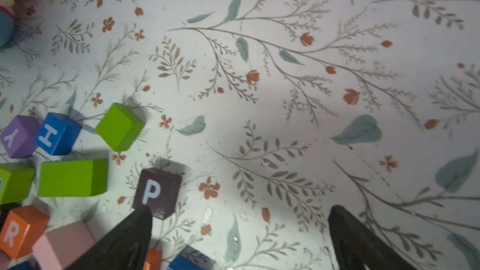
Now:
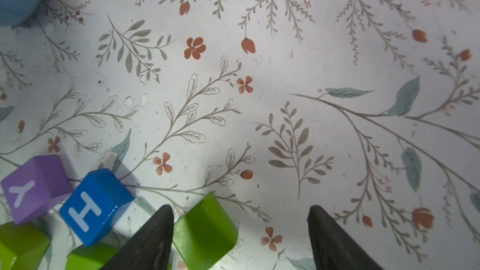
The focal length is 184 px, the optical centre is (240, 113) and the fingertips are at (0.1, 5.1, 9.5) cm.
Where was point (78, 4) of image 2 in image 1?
[37, 23]
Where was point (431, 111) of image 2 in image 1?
[249, 11]
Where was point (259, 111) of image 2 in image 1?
[149, 48]
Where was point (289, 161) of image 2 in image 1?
[170, 71]
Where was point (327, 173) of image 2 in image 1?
[193, 70]
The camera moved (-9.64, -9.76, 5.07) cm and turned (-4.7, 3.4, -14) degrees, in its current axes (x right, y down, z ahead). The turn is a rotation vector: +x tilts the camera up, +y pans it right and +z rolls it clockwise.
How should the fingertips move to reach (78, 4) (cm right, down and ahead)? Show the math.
In image 1: (37, 23)
Lens distortion: small
With the camera's turn undone = (37, 23) rotated by (4.7, -3.4, 14) degrees = (32, -59)
Disparity in y = -59 - 4 = -63 px
Pixels from centre = -59 - 113 = -172 px
Depth = (focal length · move down - pixels from centre · move ahead) / disparity = (184 · (-9.76) - (-172) · 5.07) / (-63) = (-1795.84 - (-872.04)) / (-63) = -923.8 / (-63) = 14.7 cm
Right of the camera ≈ -13.0 cm
Down from the camera ≈ -8.1 cm
Offset = (right, down, depth) - fingertips = (-13.0, -8.1, 14.7) - (0.1, 5.1, 9.5) = (-13.1, -13.2, 5.2) cm
Between the fingers? no
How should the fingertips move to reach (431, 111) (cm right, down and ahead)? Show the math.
In image 1: (249, 11)
Lens distortion: small
With the camera's turn undone = (249, 11) rotated by (4.7, -3.4, 14) degrees = (266, -5)
Disparity in x = 266 - 431 = -165 px
Pixels from centre = 266 - 240 = 26 px
Depth = (focal length · move right - pixels from centre · move ahead) / disparity = (184 · (-9.64) - 26 · 5.07) / (-165) = (-1773.76 - 131.82) / (-165) = -1905.58 / (-165) = 11.5 cm
Right of the camera = (x - centre x) · depth / focal length = (431 - 240) · 11.5 / 184 = 11.9 cm
Down from the camera = (y - centre y) · depth / focal length = (111 - 113) · 11.5 / 184 = -0.1 cm
Offset = (right, down, depth) - fingertips = (11.9, -0.1, 11.5) - (0.1, 5.1, 9.5) = (11.8, -5.2, 2.0) cm
Between the fingers? no
